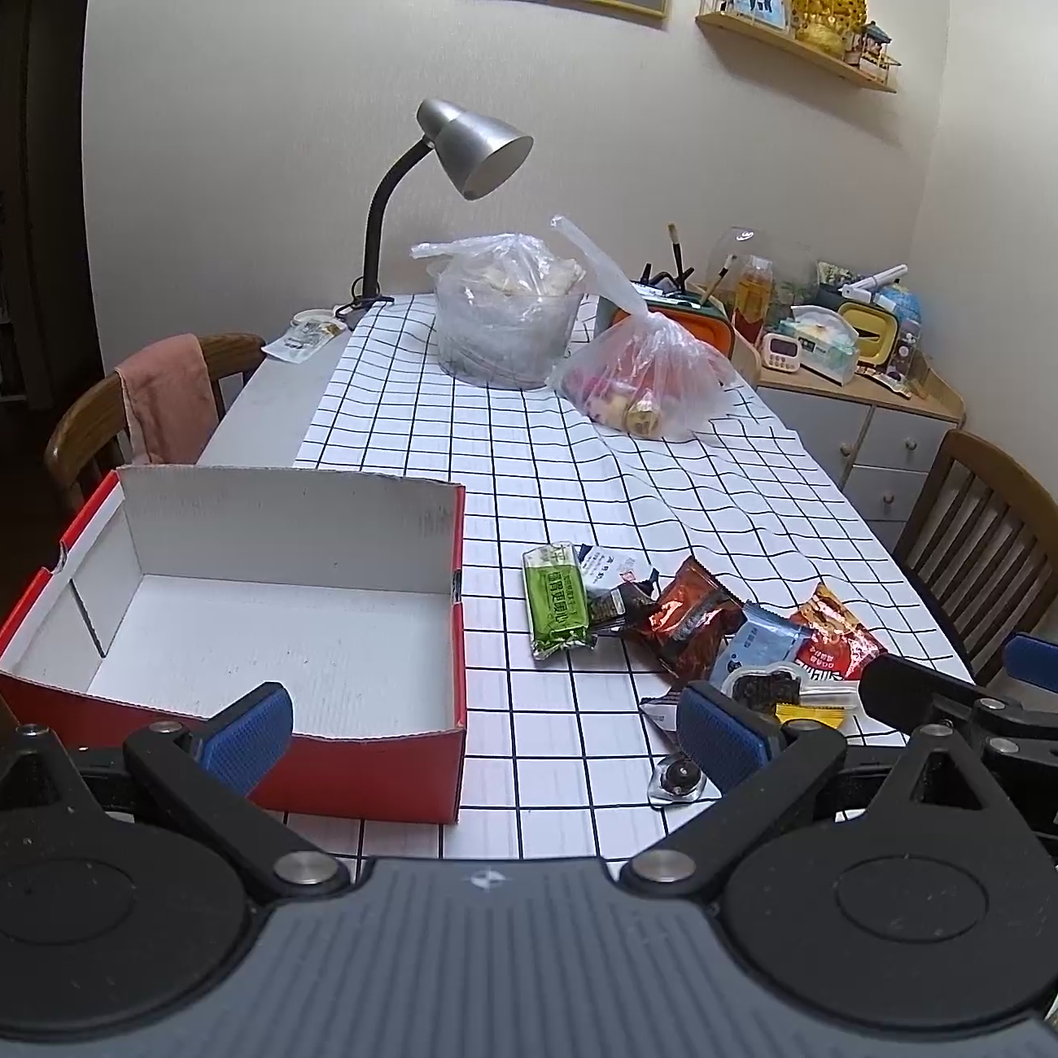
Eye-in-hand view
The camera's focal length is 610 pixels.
The real-world width of the green packet seen at (553, 582) is close to 4 centimetres.
The actual distance between the green packet seen at (553, 582) and the brown foil packet seen at (697, 615) is close to 12 centimetres.
